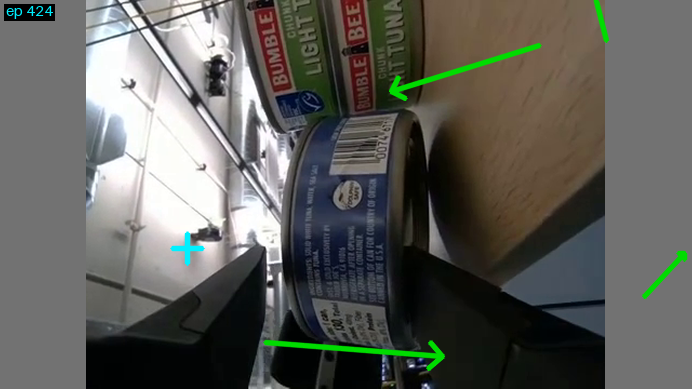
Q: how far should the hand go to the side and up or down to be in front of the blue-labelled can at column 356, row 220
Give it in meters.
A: Right by 0.005 m and up by 0.015 m
